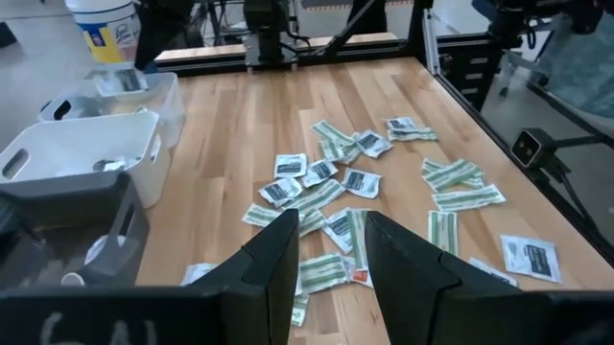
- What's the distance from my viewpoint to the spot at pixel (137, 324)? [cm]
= 3
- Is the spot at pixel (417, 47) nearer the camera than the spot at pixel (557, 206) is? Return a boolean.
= false
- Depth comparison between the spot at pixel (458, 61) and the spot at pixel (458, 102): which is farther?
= spot at pixel (458, 61)
